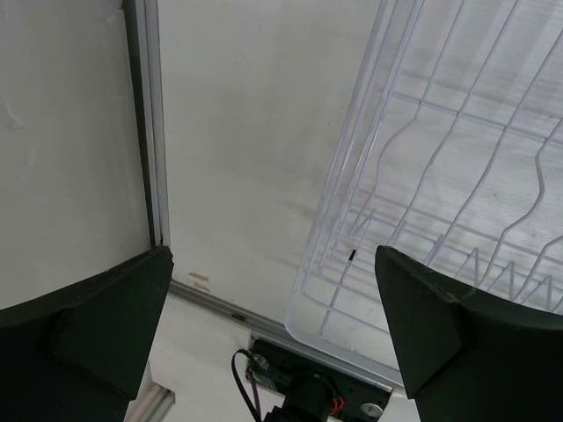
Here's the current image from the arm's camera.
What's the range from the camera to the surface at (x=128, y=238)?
50.8 centimeters
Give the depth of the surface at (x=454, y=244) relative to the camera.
32.2 centimeters
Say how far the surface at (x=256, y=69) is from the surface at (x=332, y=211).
15.4 centimeters
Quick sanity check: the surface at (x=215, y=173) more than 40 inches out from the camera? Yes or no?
no
